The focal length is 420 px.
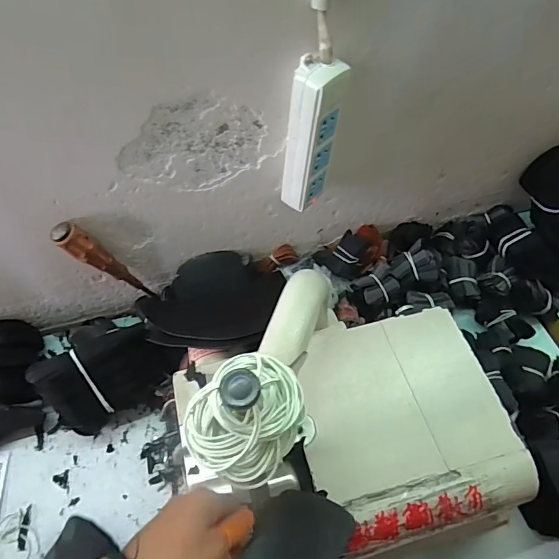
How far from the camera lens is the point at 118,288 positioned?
62.1 centimetres

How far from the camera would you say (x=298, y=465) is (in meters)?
0.419

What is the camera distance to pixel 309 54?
390 millimetres

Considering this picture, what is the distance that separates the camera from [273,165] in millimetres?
511

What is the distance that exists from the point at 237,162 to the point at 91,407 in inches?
14.19

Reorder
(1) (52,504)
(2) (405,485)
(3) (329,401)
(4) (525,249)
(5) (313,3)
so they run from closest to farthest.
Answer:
(5) (313,3)
(2) (405,485)
(3) (329,401)
(1) (52,504)
(4) (525,249)

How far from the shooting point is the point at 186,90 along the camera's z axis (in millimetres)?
405

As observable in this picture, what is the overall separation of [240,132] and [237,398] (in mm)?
330

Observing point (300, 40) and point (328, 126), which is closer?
point (300, 40)

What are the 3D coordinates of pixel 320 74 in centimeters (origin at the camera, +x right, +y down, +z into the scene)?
(3.8, -18.9, 38.6)

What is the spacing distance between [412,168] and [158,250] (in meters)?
0.399

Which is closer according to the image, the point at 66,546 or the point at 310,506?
the point at 66,546

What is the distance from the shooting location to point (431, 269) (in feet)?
2.142

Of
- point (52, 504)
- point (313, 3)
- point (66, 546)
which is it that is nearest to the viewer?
point (66, 546)

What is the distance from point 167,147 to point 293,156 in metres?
0.136

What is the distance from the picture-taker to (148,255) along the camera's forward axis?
58.4 centimetres

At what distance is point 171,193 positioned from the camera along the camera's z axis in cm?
50.2

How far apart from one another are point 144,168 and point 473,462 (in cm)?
46.2

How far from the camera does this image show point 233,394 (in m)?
0.225

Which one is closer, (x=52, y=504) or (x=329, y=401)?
(x=329, y=401)

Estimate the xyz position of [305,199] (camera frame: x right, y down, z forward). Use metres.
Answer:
(0.031, -0.096, 0.503)

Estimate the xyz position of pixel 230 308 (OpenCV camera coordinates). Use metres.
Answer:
(-0.078, 0.046, 0.666)

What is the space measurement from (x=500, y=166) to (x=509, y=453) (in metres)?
0.434
